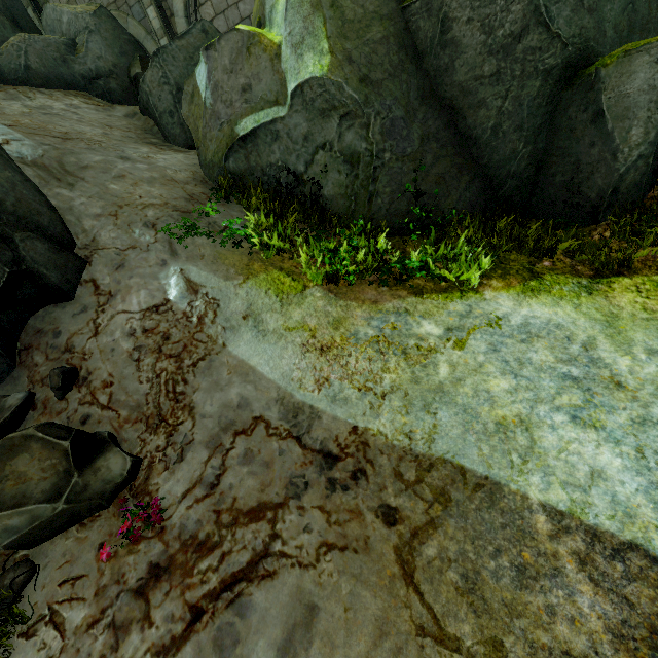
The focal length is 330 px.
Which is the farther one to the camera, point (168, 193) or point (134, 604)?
point (168, 193)

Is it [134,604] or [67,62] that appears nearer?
[134,604]

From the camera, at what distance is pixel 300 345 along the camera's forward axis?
4234 mm

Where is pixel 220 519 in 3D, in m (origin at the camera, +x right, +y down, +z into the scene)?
(-1.01, 1.78, 3.07)

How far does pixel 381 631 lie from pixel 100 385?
393 centimetres

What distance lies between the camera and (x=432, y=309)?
453cm

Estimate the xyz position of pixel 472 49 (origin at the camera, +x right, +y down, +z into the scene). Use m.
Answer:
(2.25, -4.38, 5.16)

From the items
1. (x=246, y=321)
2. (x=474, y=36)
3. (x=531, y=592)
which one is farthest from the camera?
(x=474, y=36)

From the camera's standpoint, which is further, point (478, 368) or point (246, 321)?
point (246, 321)

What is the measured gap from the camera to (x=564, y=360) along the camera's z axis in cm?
366

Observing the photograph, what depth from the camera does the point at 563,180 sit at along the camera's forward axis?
5.54 meters

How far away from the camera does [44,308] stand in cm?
477

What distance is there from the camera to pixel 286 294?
16.0 ft

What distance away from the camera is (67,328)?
15.0ft

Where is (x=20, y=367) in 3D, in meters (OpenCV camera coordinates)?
(-4.10, 0.51, 4.36)

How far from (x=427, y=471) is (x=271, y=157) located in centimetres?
626

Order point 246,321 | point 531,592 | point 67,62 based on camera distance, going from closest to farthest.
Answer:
1. point 531,592
2. point 246,321
3. point 67,62

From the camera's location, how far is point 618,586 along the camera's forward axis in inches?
89.6

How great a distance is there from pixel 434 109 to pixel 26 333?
7358mm

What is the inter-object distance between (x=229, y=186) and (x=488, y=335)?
5559mm

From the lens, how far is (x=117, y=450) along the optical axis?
3361 millimetres

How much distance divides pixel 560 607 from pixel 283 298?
4.15 meters

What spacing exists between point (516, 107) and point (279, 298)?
497 cm
